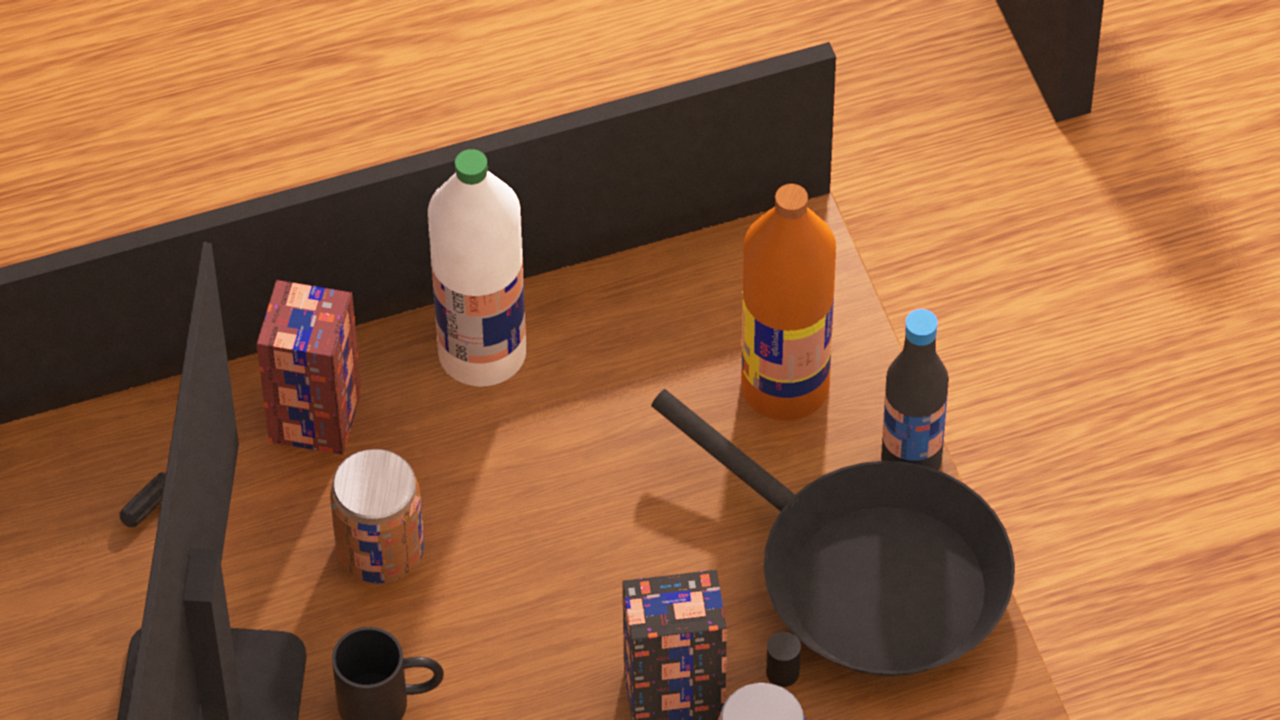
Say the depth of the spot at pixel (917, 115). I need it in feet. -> Approx. 19.7 feet
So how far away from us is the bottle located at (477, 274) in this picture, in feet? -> Approx. 14.9 feet
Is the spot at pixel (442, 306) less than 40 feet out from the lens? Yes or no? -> Yes
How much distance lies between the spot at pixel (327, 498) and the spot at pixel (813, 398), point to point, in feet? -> Approx. 1.6 feet
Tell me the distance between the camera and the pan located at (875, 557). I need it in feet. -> Approx. 15.0 feet
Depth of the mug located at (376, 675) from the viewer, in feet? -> Approx. 14.8 feet
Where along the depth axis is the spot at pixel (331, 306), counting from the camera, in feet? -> Approx. 14.9 feet
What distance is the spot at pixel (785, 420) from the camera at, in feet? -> Approx. 15.4 feet
